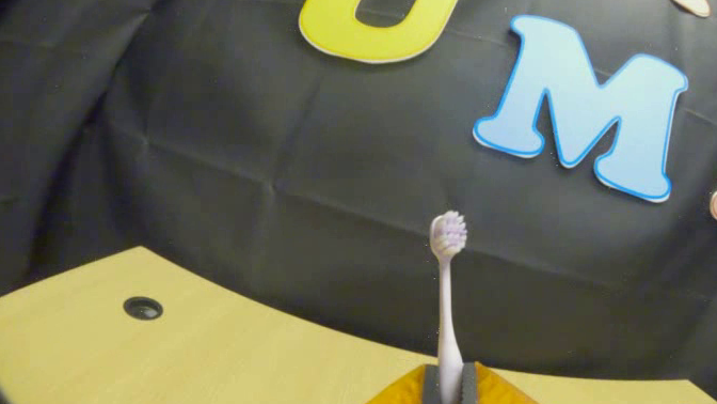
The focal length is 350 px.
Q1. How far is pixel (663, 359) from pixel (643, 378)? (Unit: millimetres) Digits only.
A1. 73

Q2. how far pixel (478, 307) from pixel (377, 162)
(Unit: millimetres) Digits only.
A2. 326

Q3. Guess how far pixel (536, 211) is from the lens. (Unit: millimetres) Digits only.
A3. 499

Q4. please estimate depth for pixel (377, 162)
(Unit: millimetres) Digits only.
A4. 545

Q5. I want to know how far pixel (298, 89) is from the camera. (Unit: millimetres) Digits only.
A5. 554

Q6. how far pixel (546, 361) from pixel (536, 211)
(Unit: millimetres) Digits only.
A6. 347

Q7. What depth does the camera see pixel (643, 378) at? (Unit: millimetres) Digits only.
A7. 470

